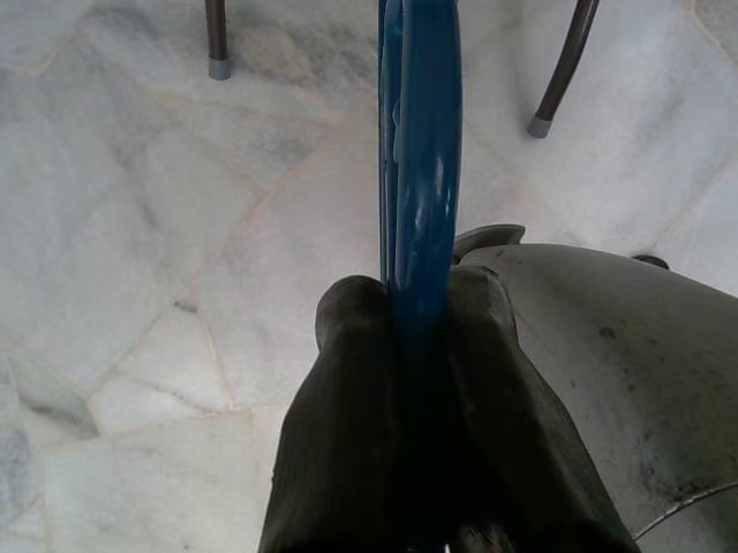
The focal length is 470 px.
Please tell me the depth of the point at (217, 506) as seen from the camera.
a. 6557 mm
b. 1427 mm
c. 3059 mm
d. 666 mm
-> d
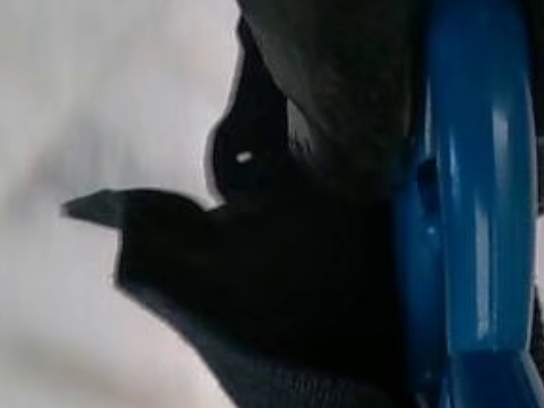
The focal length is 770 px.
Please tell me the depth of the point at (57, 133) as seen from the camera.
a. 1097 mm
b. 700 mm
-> b
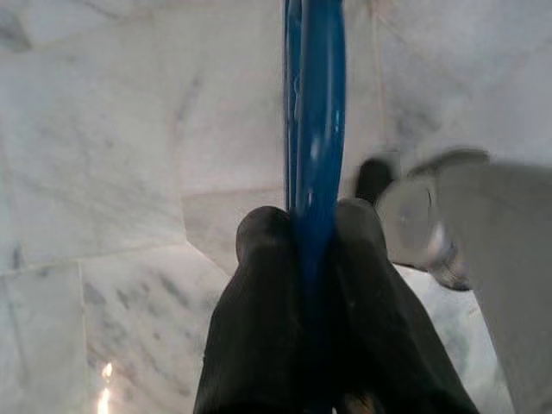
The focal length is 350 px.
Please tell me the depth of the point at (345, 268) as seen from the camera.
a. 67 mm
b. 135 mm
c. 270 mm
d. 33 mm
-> a
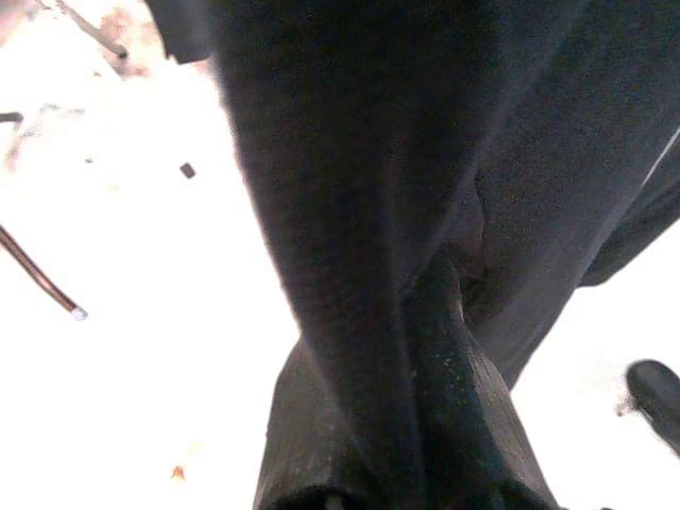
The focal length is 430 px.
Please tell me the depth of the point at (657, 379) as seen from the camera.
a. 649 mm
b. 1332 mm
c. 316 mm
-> a
